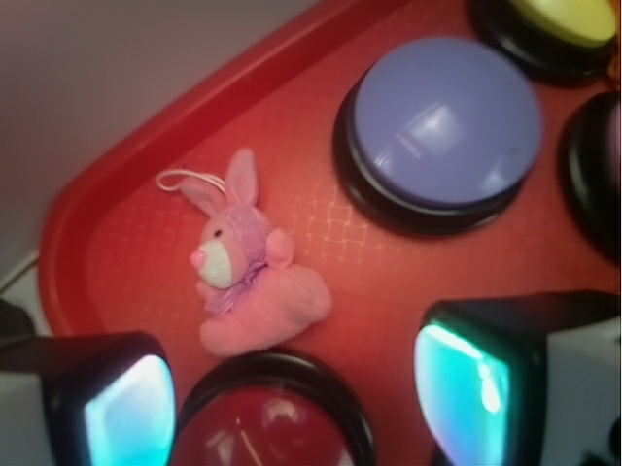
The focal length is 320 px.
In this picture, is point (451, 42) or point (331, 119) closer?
point (451, 42)

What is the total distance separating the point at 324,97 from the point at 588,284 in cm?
15.2

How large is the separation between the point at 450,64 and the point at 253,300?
119 mm

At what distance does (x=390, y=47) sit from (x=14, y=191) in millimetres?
196

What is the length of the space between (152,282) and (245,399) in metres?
0.074

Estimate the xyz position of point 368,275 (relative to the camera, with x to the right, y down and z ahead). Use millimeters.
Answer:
(33, 17, 145)

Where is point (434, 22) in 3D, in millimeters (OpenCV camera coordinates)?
(73, -113, 159)

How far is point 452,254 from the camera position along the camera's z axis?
5.61 inches

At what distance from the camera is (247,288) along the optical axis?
0.424 feet

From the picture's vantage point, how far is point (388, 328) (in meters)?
0.141

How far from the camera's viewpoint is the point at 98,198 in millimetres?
158

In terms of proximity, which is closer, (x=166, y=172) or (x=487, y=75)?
(x=487, y=75)

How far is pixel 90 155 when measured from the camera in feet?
0.493

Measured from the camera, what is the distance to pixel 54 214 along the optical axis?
15.3cm

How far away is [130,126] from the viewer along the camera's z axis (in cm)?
15.0

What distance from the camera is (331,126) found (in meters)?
0.157

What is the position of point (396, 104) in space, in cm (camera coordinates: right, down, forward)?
(3.8, -5.1, 12.0)

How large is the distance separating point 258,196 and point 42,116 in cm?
9.6

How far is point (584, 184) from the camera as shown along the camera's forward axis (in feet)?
0.422

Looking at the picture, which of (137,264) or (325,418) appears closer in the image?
(325,418)

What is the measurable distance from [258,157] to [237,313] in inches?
3.01
